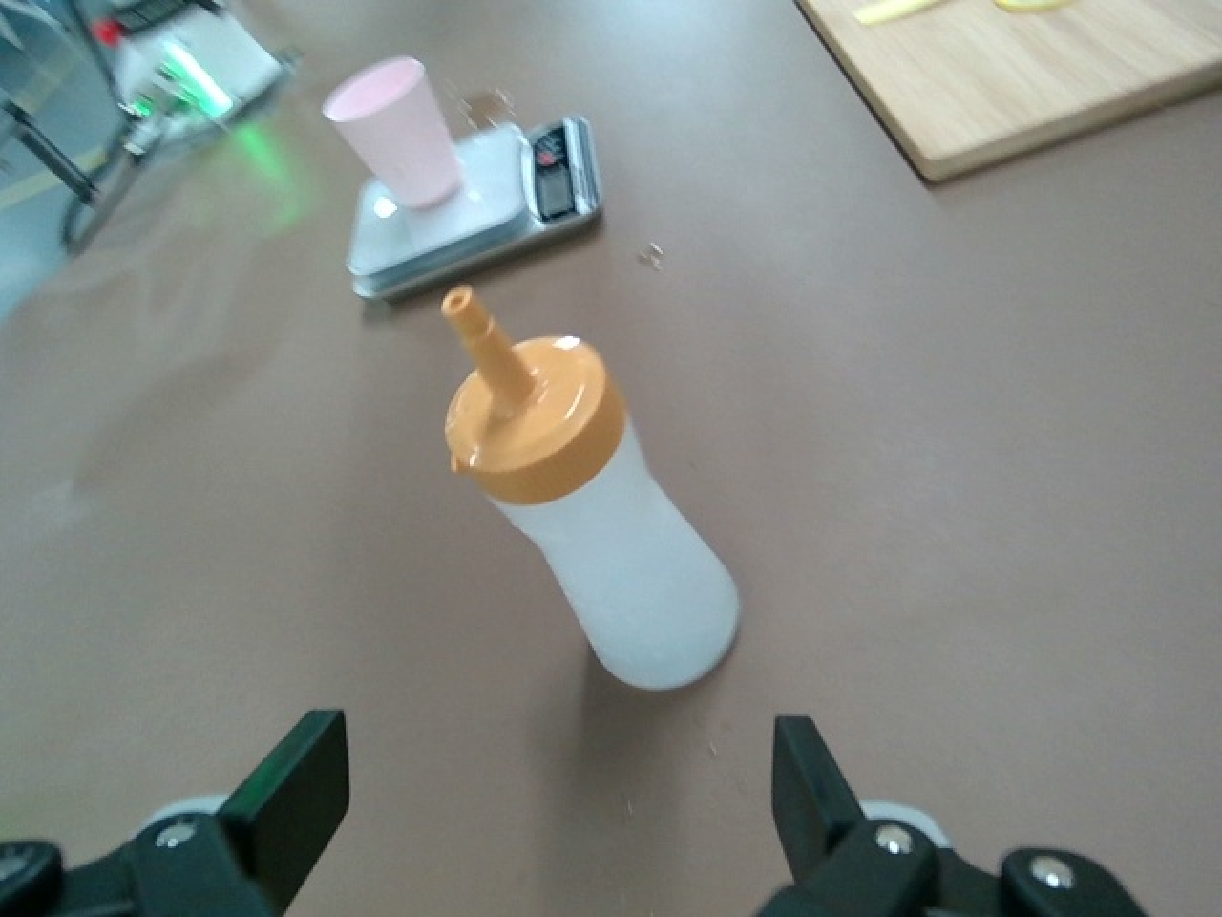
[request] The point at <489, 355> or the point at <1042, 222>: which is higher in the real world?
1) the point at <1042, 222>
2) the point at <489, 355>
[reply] 2)
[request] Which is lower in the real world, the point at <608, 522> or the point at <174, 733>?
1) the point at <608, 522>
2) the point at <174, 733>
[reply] 2)
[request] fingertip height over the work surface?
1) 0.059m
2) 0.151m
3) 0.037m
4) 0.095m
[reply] 2)
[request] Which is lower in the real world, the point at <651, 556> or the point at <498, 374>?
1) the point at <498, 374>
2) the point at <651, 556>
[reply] 2)
